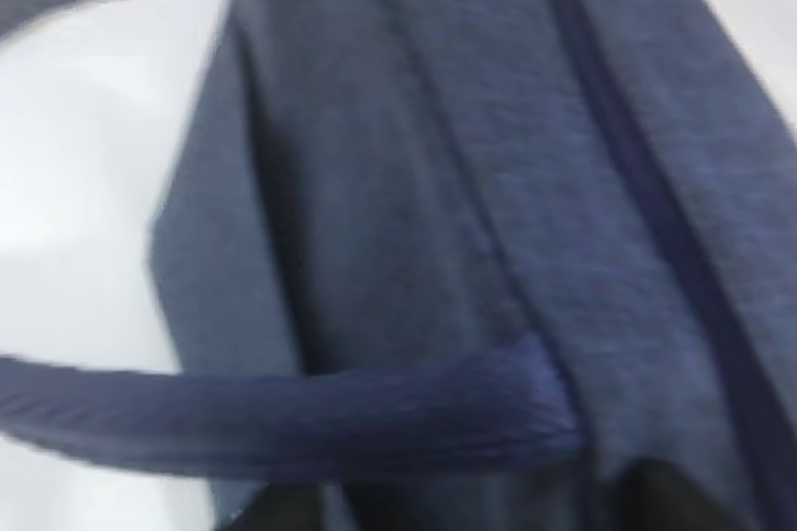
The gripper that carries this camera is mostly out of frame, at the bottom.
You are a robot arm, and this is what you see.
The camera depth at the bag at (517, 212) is 12.5 cm.
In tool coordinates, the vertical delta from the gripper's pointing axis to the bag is 4.4 cm up.
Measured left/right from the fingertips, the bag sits 0.7 cm right.
